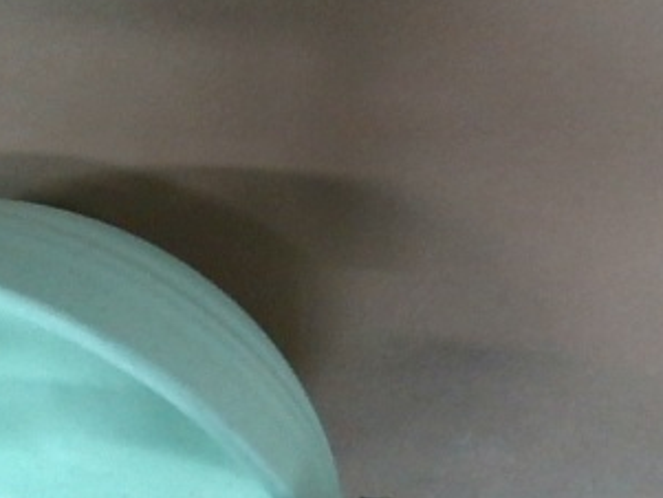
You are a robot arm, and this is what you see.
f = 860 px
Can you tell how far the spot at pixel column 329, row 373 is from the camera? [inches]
About 7.3 inches.
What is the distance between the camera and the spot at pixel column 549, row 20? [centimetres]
Estimated at 13.9 centimetres.
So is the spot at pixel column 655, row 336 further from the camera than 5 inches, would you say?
yes
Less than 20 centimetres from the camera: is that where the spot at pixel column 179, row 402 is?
yes
